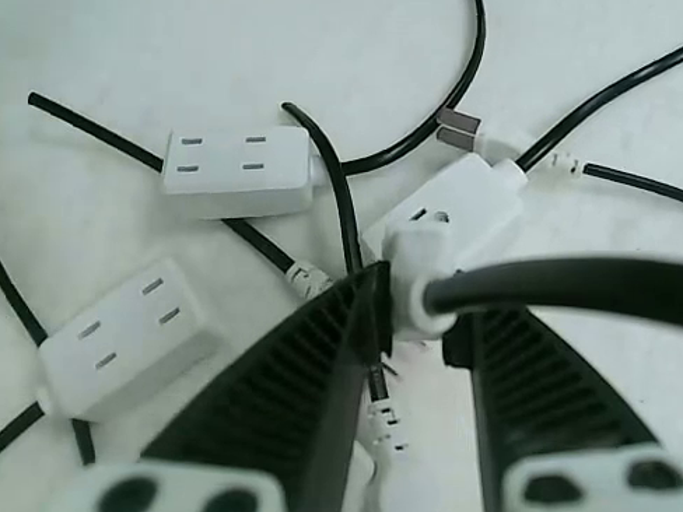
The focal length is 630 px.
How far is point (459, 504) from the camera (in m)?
0.182
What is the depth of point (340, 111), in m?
0.251
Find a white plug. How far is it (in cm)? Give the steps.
Position in the image: (146, 330)
Edges: (41, 403), (196, 299)
Size in pixels = √((196 − 41)² + (403 − 299)²) = 187 px
True size ≈ 5.7 cm
Depth = focal length × true size ÷ size in pixels = 630 × 5.7 ÷ 187 = 19.2 cm
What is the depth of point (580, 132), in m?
0.236
